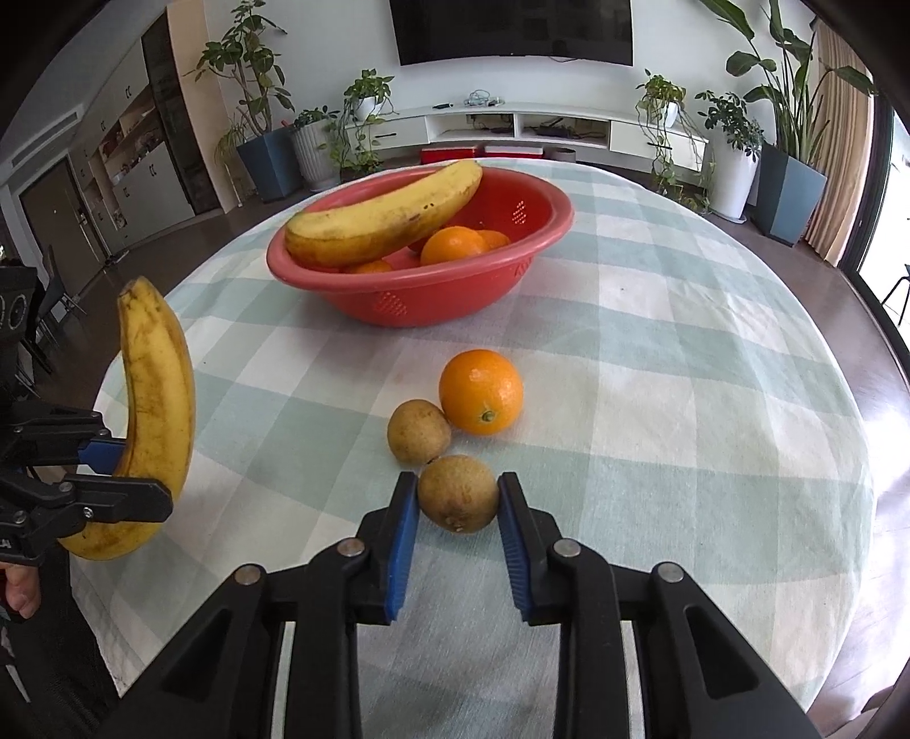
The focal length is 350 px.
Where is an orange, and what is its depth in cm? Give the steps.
Location: (482, 391)
Endpoints: (481, 349), (481, 435)
Span in pixels = 435 - 349 = 86 px
Physical span ≈ 3.5 cm
Depth = focal length * physical span / span in pixels = 350 * 3.5 / 86 = 14.2 cm
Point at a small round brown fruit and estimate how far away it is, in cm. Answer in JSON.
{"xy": [456, 491], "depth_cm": 10.5}
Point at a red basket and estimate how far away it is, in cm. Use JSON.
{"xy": [516, 203], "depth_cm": 23.3}
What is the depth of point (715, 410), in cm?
14.5
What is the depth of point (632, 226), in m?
0.274
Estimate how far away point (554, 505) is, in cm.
13.2
